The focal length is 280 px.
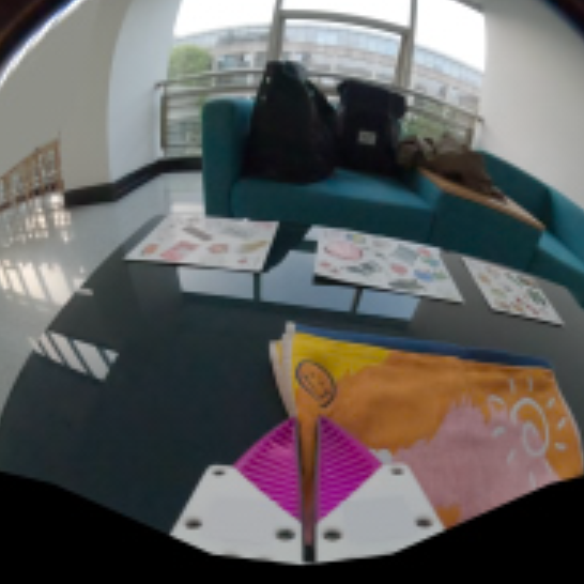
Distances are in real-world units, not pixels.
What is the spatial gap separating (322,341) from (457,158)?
0.832 metres

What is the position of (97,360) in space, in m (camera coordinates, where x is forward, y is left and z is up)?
(0.218, 0.190, -0.063)

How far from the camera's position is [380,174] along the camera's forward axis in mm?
1034

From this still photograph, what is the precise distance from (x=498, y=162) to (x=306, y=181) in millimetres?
1151

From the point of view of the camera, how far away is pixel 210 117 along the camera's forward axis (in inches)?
25.50

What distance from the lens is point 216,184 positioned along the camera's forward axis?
0.767 m

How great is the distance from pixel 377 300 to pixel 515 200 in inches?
58.30

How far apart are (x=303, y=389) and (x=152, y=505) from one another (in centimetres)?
14.4

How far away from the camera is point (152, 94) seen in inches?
78.78

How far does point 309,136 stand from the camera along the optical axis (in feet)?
2.344

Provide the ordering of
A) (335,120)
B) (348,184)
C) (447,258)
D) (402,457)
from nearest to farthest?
(402,457) < (447,258) < (348,184) < (335,120)

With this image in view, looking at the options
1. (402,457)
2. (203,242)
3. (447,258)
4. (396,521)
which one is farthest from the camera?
(447,258)

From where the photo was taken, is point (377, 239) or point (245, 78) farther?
point (245, 78)

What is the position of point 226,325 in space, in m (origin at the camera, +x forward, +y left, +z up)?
(0.271, 0.065, -0.033)

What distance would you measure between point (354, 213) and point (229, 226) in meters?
0.430

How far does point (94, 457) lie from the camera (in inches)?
5.68

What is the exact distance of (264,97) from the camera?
614 millimetres

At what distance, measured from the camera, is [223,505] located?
2.78 inches

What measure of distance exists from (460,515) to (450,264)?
0.392 metres

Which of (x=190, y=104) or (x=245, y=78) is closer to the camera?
(x=245, y=78)

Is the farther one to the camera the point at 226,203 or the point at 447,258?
the point at 226,203

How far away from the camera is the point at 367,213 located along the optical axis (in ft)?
2.468

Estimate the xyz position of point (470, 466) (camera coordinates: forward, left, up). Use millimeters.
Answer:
(141, -129, -124)
